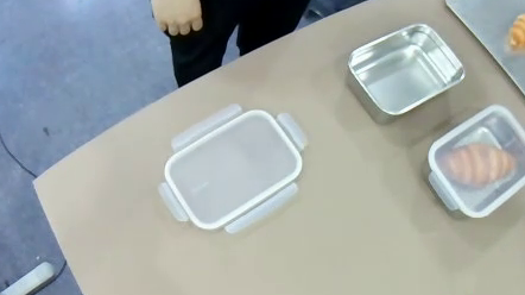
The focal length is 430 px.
**Question:** If you covered the half of the photo that does show the open steel airtight container seen at (406, 69), which half would stay visible, right or left?
**Answer:** left

**Question:** To spot the open steel airtight container seen at (406, 69) near the end of an edge-to-edge sweep of the photo, should the sweep begin at the right or left edge?
**Answer:** left

